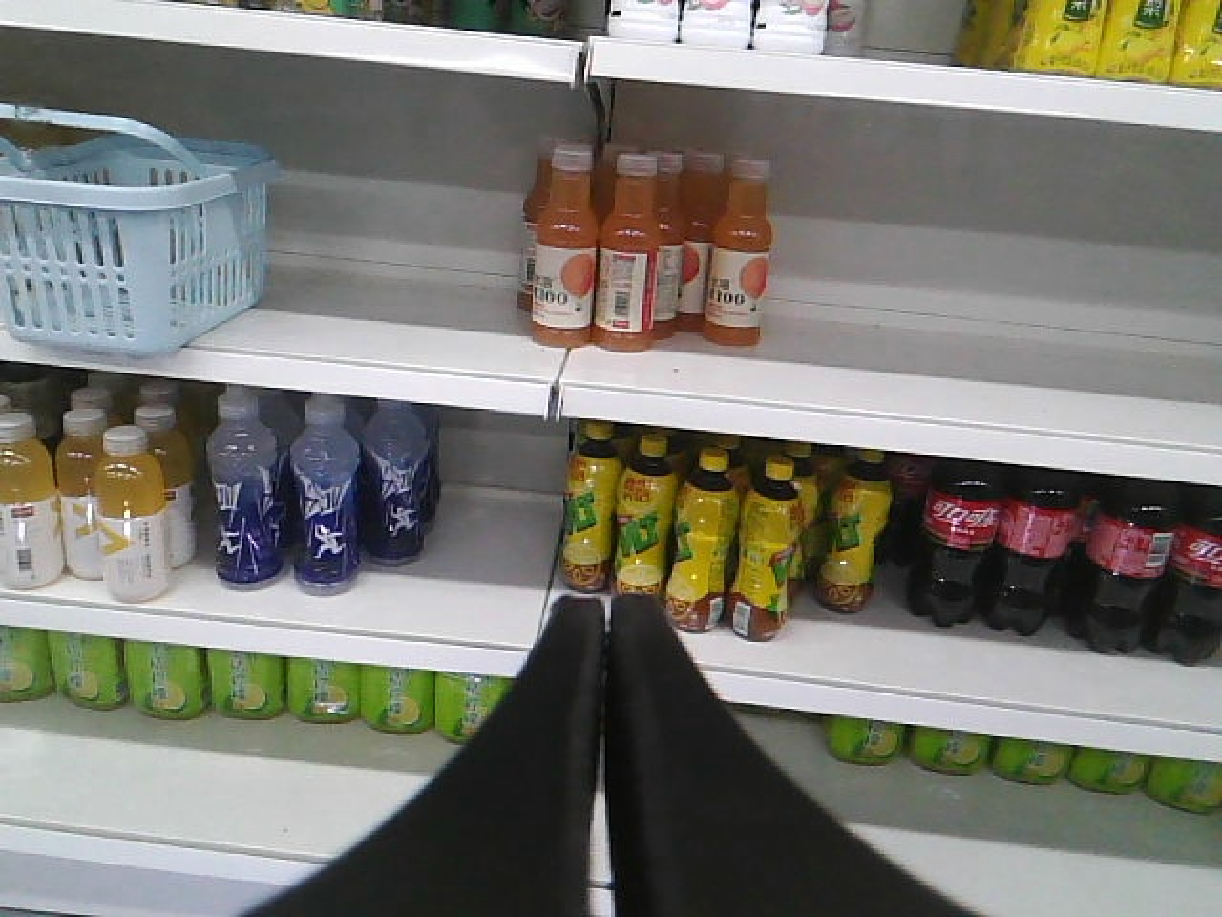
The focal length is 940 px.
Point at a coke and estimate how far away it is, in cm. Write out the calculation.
Location: (961, 520)
Edges: (925, 536), (986, 550)
Size in the image = √((986 - 925)² + (550 - 536)²) = 63 px
Actual size ≈ 6.8 cm
Depth = focal length · actual size / size in the image = 940 · 6.8 / 63 = 101.5 cm
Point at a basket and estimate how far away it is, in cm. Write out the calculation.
Location: (134, 230)
Edges: (114, 351), (141, 124)
Size in the image = √((141 - 114)² + (351 - 124)²) = 229 px
Actual size ≈ 19.9 cm
Depth = focal length · actual size / size in the image = 940 · 19.9 / 229 = 81.7 cm
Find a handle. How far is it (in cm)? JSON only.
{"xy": [58, 115], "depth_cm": 76.8}
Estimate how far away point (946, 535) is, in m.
1.058
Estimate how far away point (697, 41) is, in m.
0.848
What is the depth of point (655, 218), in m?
0.960
